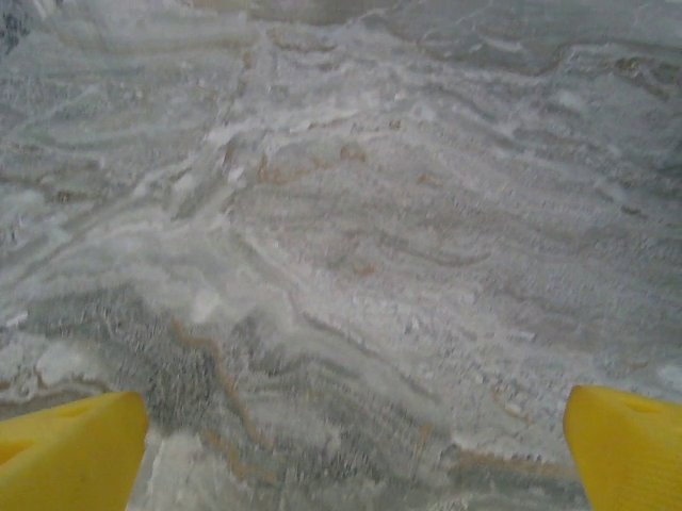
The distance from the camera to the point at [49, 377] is 149mm.
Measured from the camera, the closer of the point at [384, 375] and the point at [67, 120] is the point at [384, 375].
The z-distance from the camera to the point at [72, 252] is 182mm.
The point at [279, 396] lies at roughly 146mm from the camera.
